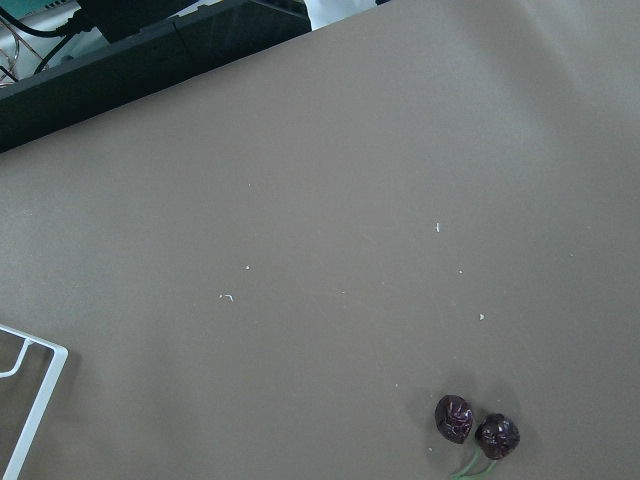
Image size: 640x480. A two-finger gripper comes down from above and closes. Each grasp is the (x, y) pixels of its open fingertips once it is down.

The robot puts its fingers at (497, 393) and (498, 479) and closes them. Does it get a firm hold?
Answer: Yes

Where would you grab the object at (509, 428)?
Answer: [[478, 471], [505, 398]]

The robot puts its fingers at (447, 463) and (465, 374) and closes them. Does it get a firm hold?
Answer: Yes

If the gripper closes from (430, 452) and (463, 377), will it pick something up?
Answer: Yes

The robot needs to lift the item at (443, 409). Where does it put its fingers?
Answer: [[426, 465], [476, 369]]

